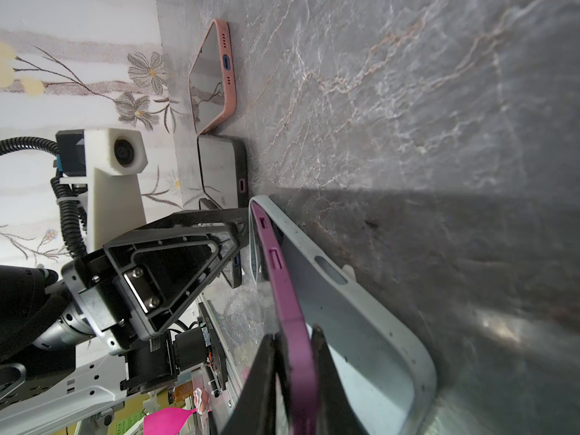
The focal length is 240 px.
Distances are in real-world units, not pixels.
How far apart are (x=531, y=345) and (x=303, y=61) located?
13.5 centimetres

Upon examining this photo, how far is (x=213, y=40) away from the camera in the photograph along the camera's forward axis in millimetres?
215

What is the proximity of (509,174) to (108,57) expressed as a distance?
83.4 cm

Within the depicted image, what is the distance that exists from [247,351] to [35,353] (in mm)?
192

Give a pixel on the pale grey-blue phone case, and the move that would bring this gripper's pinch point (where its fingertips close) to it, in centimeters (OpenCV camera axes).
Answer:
[371,331], offset (3.0, -0.7, -0.2)

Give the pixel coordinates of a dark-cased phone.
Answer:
(224, 169)

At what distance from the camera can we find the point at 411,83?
0.078 metres

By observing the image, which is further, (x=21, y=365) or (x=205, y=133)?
(x=205, y=133)

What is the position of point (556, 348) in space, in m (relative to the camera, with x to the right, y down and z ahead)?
(0.062, 0.029, 0.057)

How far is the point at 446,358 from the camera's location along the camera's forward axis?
0.081 meters

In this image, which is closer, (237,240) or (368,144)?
(368,144)

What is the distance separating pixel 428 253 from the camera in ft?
0.266

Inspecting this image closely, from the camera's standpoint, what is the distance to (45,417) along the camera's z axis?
35.0cm

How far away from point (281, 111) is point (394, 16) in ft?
0.268

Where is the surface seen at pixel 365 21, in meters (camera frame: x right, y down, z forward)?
(0.028, -0.069, 0.089)

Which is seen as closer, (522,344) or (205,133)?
(522,344)

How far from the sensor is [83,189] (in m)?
0.187

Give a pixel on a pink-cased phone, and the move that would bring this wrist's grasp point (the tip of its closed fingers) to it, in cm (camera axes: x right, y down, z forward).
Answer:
(214, 75), offset (-7.2, -17.2, 13.2)

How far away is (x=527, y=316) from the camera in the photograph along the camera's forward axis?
0.200 ft

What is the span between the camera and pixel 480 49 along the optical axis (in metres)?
0.061

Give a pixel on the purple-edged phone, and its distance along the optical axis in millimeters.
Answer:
(287, 286), 90 millimeters
